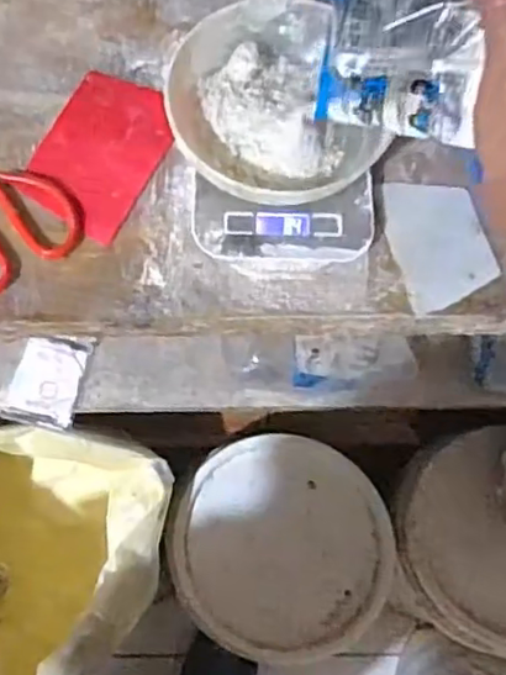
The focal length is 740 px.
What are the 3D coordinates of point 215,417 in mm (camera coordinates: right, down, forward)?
(-62, 127, 1175)

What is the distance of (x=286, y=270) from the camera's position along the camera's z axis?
600 mm

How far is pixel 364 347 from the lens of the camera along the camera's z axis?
3.046 feet

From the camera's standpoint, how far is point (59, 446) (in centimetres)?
97.4

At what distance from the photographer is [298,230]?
1.947 ft

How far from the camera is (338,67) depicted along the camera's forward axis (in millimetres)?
510

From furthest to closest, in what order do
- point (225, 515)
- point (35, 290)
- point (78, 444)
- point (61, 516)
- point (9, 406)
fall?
point (61, 516), point (225, 515), point (78, 444), point (9, 406), point (35, 290)

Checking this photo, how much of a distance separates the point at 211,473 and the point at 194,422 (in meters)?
0.096

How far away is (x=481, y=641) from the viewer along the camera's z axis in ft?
3.469

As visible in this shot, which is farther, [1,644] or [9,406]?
[1,644]

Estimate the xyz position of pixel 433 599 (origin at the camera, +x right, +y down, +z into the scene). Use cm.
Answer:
(24.7, 36.6, 108.5)

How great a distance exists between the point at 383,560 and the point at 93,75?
786 millimetres

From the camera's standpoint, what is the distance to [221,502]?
108.9cm

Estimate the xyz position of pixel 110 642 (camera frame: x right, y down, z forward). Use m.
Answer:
(-0.184, 0.394, 0.938)

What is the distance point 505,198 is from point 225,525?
0.752 m

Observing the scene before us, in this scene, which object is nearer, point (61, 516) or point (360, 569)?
point (360, 569)

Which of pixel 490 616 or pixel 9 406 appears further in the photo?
pixel 490 616

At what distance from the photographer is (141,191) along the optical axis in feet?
2.017

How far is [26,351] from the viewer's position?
899 mm

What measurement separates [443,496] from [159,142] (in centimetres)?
71.0

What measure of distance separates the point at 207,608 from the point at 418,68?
80.2 centimetres

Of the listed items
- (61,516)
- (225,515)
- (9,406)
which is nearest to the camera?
(9,406)

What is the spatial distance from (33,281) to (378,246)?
28.0 cm
